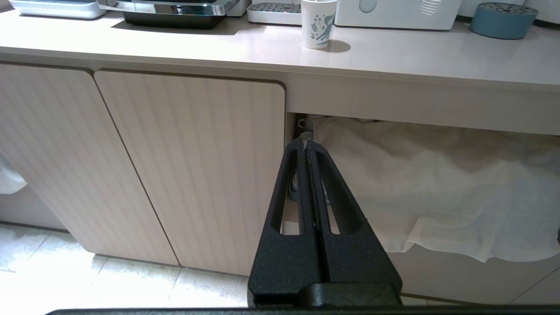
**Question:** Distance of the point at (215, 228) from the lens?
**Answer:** I'd estimate 914 mm.

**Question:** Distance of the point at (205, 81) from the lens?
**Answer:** I'd estimate 567 mm.

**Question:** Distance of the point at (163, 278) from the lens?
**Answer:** I'd estimate 1126 mm.

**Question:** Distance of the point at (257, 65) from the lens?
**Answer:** I'd estimate 537 mm.

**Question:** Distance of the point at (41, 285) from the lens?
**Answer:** I'd estimate 1115 mm.

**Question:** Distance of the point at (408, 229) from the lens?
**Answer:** I'd estimate 835 mm.

